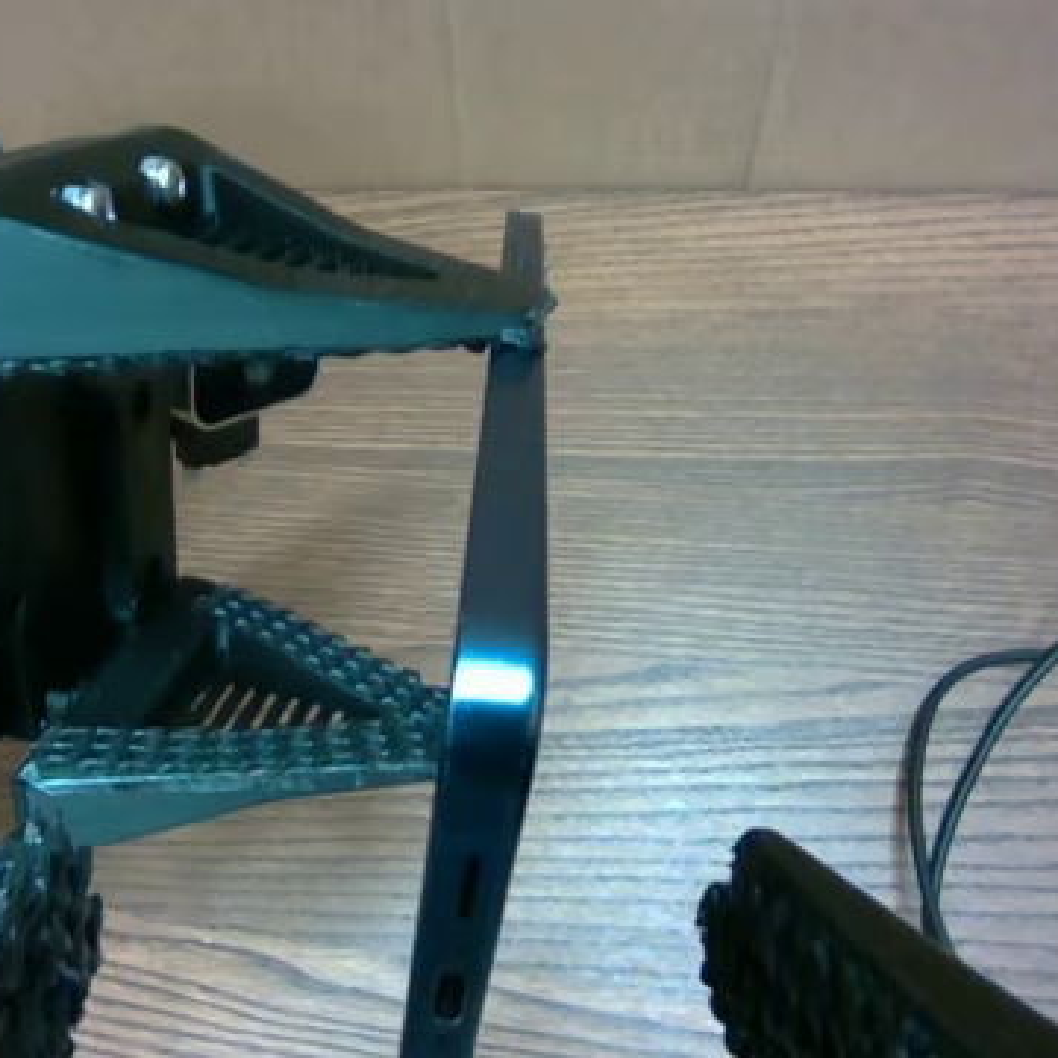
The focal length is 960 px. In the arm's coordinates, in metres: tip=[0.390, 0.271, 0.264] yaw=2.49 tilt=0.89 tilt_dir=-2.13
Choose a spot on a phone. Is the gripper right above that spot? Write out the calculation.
Phone: pixel (480, 677)
Where the gripper would land: (415, 875)
Error right in the picture ≈ 0.009 m
Error up in the picture ≈ 0.012 m
Picture right, in the arm's axes = (cos(yaw), sin(yaw)) = (cos(2.49), sin(2.49)) = (-0.795, 0.606)
Picture up, in the arm's axes = (-sin(yaw), cos(yaw)) = (-0.606, -0.795)
Move = error right · picture right + error up · picture up = 0.009 · (-0.795, 0.606) + 0.012 · (-0.606, -0.795) = (-0.014, -0.004) m
New position = tip + move = (0.390, 0.271) + (-0.014, -0.004) = (0.376, 0.267) m
Length of the move = √((-0.014)² + (-0.004)²) = 0.015 m
Lined up (within 0.02 m)? 0.015 < 0.02, so yes
